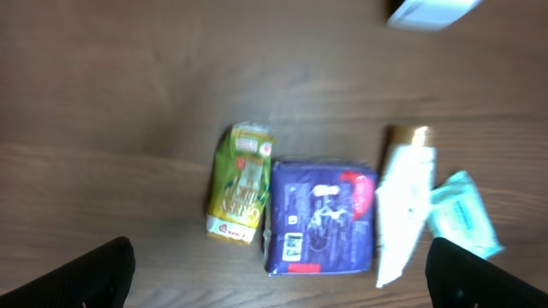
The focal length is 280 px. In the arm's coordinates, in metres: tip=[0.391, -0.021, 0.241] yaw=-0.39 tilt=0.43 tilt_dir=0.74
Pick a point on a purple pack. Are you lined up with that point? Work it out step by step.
Purple pack: at (318, 230)
Spot straight below the gripper: (235, 171)
Offset right in the picture ≈ 0.090 m
Offset up in the picture ≈ -0.065 m
Picture right, in the arm's axes = (cos(yaw), sin(yaw)) = (cos(-0.39), sin(-0.39)) = (0.925, -0.380)
Picture up, in the arm's axes = (-sin(yaw), cos(yaw)) = (0.380, 0.925)
Move = offset right * picture right + offset up * picture up = 0.090 * (0.925, -0.380) + (-0.065) * (0.380, 0.925) = (0.059, -0.094) m
New position = tip + move = (0.391, -0.021) + (0.059, -0.094) = (0.450, -0.115) m
Distance to move = sqrt(0.059^2 + (-0.094)^2) = 0.111 m
Lined up (within 0.02 m)? 0.111 >= 0.02, so no
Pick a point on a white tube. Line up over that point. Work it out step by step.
White tube: at (408, 174)
Spot straight below the gripper: (235, 171)
Offset right in the picture ≈ 0.213 m
Offset up in the picture ≈ -0.007 m
Picture right, in the arm's axes = (cos(yaw), sin(yaw)) = (cos(-0.39), sin(-0.39)) = (0.925, -0.380)
Picture up, in the arm's axes = (-sin(yaw), cos(yaw)) = (0.380, 0.925)
Move = offset right * picture right + offset up * picture up = 0.213 * (0.925, -0.380) + (-0.007) * (0.380, 0.925) = (0.194, -0.087) m
New position = tip + move = (0.391, -0.021) + (0.194, -0.087) = (0.585, -0.108) m
Distance to move = sqrt(0.194^2 + (-0.087)^2) = 0.213 m
Already lined up (within 0.02 m)? 0.213 >= 0.02, so no
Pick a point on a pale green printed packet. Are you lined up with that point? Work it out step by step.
Pale green printed packet: at (459, 222)
Spot straight below the gripper: (235, 171)
Offset right in the picture ≈ 0.307 m
Offset up in the picture ≈ -0.076 m
Picture right, in the arm's axes = (cos(yaw), sin(yaw)) = (cos(-0.39), sin(-0.39)) = (0.925, -0.380)
Picture up, in the arm's axes = (-sin(yaw), cos(yaw)) = (0.380, 0.925)
Move = offset right * picture right + offset up * picture up = 0.307 * (0.925, -0.380) + (-0.076) * (0.380, 0.925) = (0.255, -0.187) m
New position = tip + move = (0.391, -0.021) + (0.255, -0.187) = (0.646, -0.208) m
Distance to move = sqrt(0.255^2 + (-0.187)^2) = 0.316 m
Lined up (within 0.02 m)? 0.316 >= 0.02, so no
